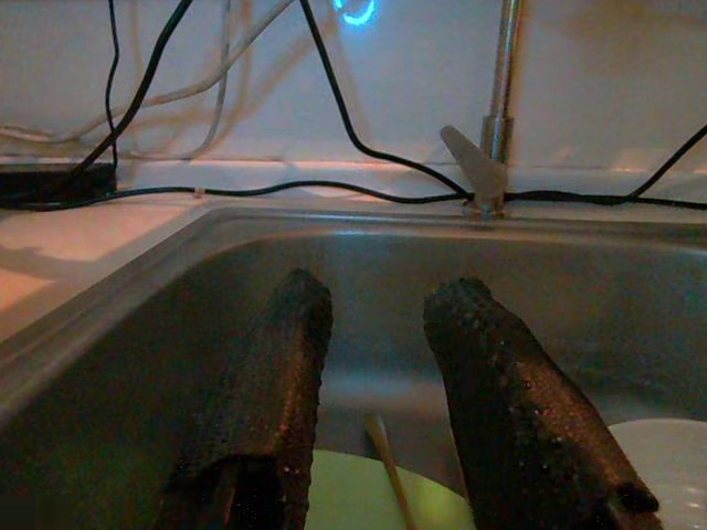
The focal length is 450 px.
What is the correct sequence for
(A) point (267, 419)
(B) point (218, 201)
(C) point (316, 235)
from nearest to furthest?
1. (A) point (267, 419)
2. (C) point (316, 235)
3. (B) point (218, 201)

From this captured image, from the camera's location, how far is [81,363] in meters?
0.214

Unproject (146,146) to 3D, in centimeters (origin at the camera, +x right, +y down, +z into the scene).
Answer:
(-22.7, -12.5, 48.7)

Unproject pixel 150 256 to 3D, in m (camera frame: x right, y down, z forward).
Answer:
(-0.146, -0.002, 0.322)

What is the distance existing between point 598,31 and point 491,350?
0.440 meters

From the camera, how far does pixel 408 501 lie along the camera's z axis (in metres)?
0.320

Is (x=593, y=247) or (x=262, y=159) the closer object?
(x=593, y=247)

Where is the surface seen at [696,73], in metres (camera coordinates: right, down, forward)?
(0.317, -0.171, 0.403)

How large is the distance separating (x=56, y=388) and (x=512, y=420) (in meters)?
0.209

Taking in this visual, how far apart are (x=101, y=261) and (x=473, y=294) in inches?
12.05

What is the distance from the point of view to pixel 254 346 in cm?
7.2

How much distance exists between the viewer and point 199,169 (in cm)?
47.9

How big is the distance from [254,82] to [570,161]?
1.079 ft

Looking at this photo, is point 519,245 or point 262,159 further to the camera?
point 262,159

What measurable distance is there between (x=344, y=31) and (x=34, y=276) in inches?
13.07

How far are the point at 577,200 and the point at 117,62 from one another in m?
0.482

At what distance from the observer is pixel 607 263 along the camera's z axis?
0.371 metres

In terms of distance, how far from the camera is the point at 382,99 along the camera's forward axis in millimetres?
439

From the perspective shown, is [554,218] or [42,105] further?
[42,105]

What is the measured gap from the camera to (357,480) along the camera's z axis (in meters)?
0.333

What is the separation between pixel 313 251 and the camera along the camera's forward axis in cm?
39.2

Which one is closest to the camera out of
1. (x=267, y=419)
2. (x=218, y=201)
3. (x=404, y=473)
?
(x=267, y=419)

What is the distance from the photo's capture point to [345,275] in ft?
1.313
